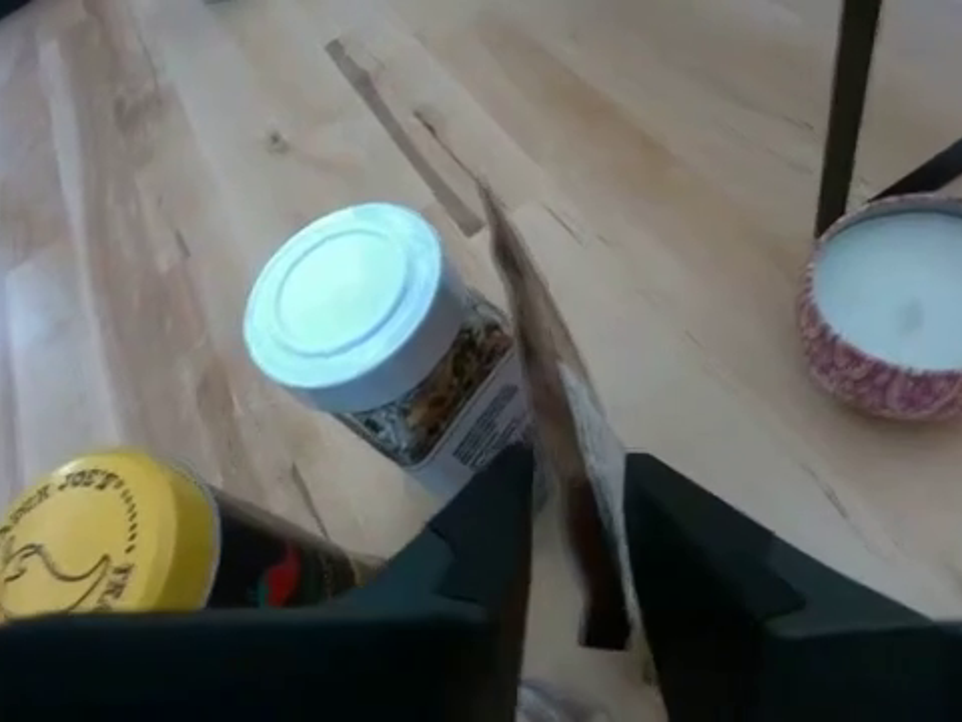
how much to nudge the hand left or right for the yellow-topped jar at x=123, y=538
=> 8.0 centimeters to the left
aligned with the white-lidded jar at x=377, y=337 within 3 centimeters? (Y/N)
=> N
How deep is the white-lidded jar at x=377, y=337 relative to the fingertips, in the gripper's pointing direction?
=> about 1.8 centimeters
